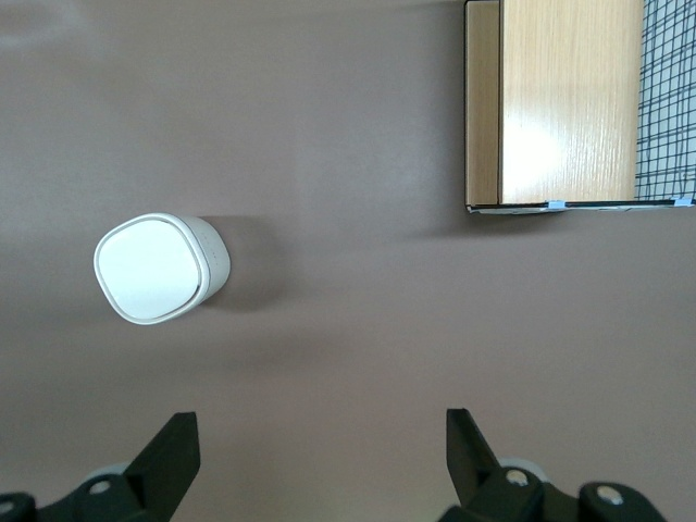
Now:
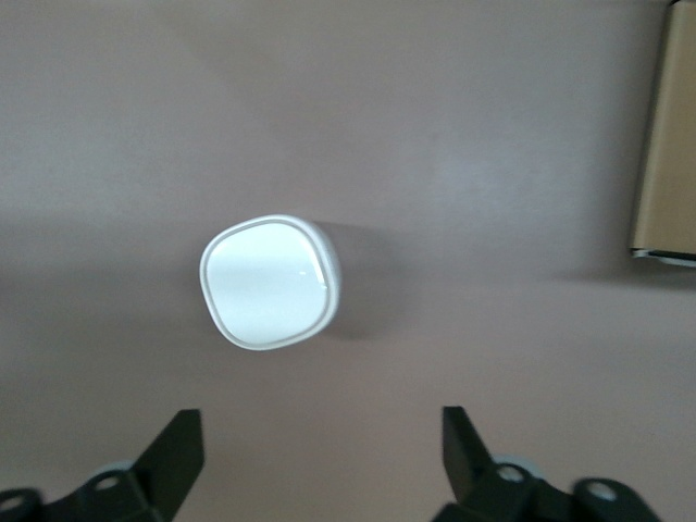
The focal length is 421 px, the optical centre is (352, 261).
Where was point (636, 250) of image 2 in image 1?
[468, 206]
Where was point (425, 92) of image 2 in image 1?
[277, 97]
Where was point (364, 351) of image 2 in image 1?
[261, 321]
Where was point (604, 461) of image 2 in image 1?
[476, 387]
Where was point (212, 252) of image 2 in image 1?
[102, 249]
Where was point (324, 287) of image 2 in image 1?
[196, 267]
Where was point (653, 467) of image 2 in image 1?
[516, 386]
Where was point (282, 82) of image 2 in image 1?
[156, 102]
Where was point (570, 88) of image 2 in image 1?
[396, 79]
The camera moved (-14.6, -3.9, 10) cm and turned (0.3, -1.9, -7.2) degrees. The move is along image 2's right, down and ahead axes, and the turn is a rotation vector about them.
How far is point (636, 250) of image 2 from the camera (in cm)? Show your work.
In image 1: (468, 206)
Lens distortion: small
Corrected for the turn = (468, 206) rotated by (-0.3, 1.9, 7.2) degrees = (489, 224)
Shift in x = 489 - 636 = -147 px
Pixels from centre = 489 - 352 = 137 px
Depth = (focal length * move right - pixels from centre * move ahead) / shift = (421 * (-14.6) - 137 * 10) / (-147) = (-6146.6 - 1370) / (-147) = -7516.6 / (-147) = 51.1 cm
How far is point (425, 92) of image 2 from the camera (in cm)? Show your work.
In image 1: (277, 97)
Lens distortion: small
Corrected for the turn = (277, 97) rotated by (-0.3, 1.9, 7.2) degrees = (312, 93)
Shift in x = 312 - 425 = -113 px
Pixels from centre = 312 - 352 = -40 px
Depth = (focal length * move right - pixels from centre * move ahead) / shift = (421 * (-14.6) - (-40) * 10) / (-113) = (-6146.6 - (-400)) / (-113) = -5746.6 / (-113) = 50.9 cm
